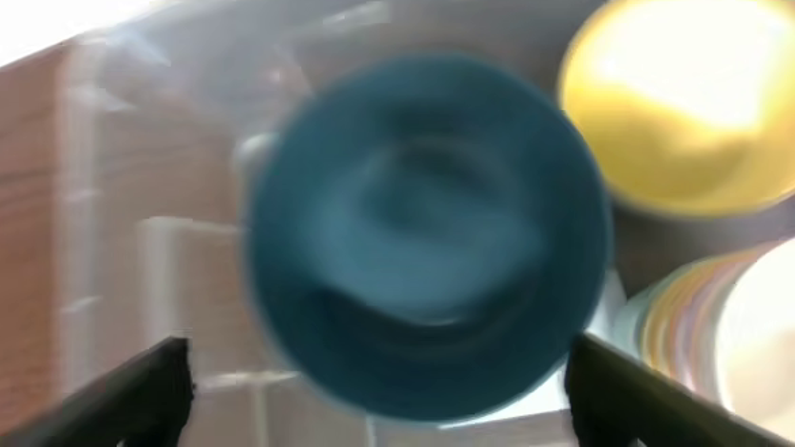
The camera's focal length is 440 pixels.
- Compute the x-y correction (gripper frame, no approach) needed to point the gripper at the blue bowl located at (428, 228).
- right: 34 millimetres, down: 55 millimetres
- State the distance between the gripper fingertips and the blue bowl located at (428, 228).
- 168 millimetres
